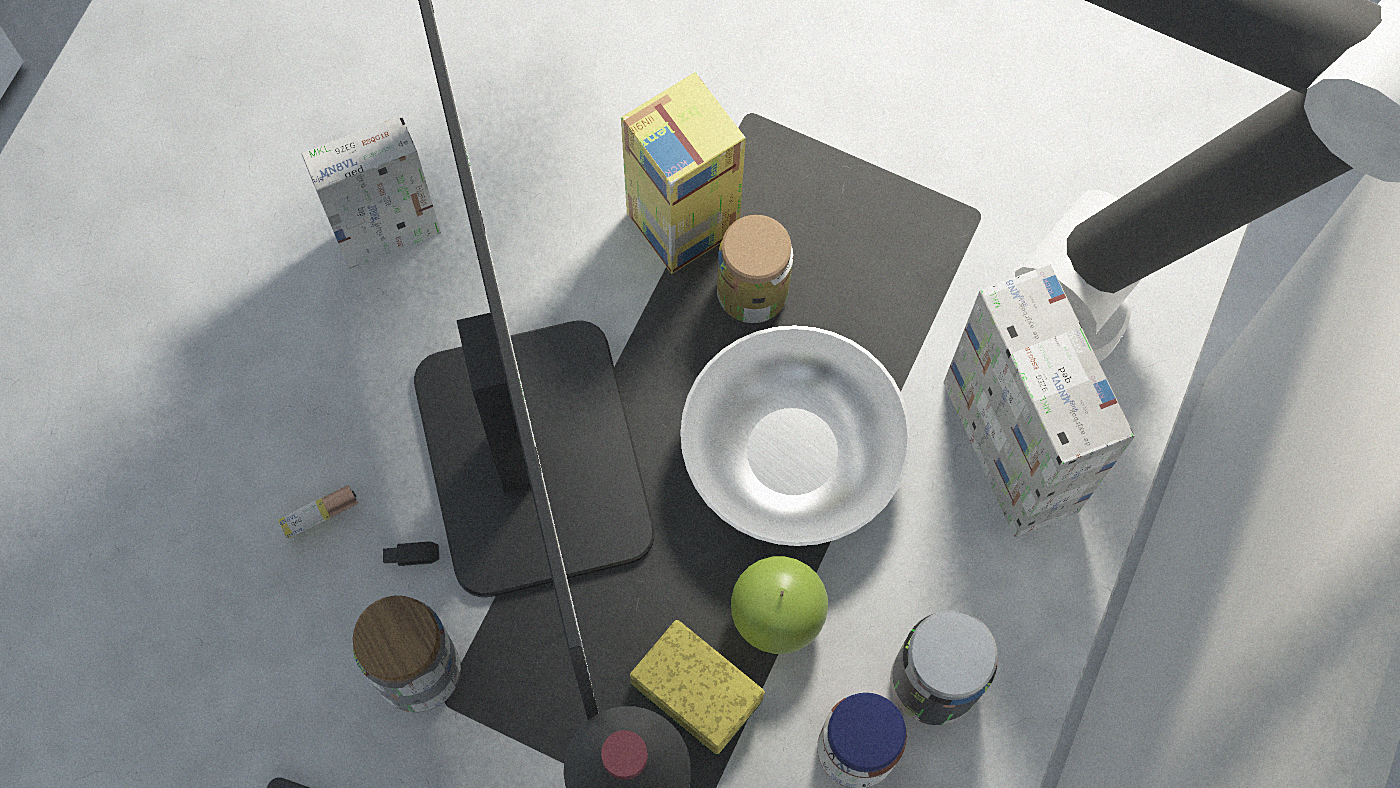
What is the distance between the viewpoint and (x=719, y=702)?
1.569 meters

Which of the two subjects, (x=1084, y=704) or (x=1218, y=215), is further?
(x=1084, y=704)

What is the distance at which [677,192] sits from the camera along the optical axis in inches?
61.89

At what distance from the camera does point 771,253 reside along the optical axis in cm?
162.3

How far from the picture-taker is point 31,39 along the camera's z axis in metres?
2.848

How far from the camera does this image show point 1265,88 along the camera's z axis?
179.2cm

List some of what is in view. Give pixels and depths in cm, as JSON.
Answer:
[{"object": "bowl", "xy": [795, 435], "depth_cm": 167.8}, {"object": "monitor", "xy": [562, 429], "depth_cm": 167.2}]

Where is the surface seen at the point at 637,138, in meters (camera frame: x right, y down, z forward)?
(-0.050, -0.203, 1.561)

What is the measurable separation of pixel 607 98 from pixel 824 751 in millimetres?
626

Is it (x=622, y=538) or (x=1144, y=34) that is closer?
(x=622, y=538)

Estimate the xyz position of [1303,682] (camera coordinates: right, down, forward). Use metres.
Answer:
(0.440, 0.210, 1.434)

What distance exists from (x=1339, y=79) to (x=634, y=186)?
2.265ft

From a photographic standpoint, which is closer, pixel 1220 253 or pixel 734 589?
pixel 734 589

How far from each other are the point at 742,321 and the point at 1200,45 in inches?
23.83

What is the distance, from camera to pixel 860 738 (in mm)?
1505

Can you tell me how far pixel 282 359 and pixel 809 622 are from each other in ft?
1.681

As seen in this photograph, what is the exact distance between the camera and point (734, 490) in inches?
65.13

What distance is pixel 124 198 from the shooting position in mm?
1747
